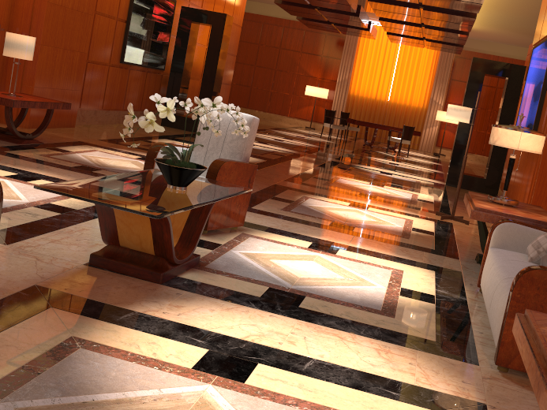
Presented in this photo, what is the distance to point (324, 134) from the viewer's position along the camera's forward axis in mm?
23239

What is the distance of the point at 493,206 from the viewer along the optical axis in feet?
18.8

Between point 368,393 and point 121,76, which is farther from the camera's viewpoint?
point 121,76

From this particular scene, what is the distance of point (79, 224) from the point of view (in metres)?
5.08

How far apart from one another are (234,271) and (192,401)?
6.30 ft

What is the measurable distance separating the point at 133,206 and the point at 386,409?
1595 millimetres

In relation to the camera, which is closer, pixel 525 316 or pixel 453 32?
pixel 525 316

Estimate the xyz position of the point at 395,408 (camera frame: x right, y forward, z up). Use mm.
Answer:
(514, 3000, -856)

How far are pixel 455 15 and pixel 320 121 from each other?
1208 centimetres

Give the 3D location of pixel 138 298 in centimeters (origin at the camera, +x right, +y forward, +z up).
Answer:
(-71, 375, -49)

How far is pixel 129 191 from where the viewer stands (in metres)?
4.01

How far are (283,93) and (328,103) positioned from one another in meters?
1.72

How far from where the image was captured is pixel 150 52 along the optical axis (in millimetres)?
13472

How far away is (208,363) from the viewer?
122 inches

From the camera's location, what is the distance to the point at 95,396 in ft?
8.58

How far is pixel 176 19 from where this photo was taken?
14.5 m

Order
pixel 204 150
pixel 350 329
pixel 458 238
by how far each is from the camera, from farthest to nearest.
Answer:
pixel 458 238
pixel 204 150
pixel 350 329

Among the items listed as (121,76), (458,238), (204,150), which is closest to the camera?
(204,150)

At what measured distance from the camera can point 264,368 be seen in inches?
124

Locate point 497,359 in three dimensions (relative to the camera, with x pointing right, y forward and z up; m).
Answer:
(1.15, 3.63, -0.79)

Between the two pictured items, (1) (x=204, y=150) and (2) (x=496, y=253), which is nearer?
(2) (x=496, y=253)

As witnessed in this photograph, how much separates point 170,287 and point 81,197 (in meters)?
0.77

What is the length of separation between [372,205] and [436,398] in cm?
573
